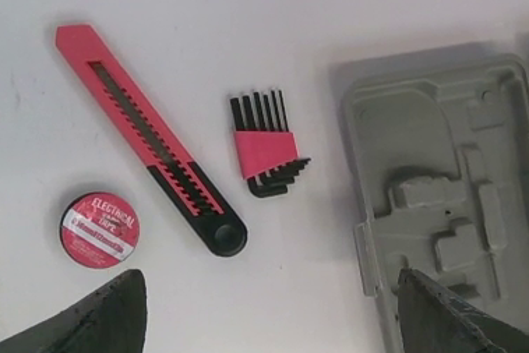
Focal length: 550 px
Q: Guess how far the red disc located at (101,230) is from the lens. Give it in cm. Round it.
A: 30
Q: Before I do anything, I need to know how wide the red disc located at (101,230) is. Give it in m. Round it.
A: 0.04
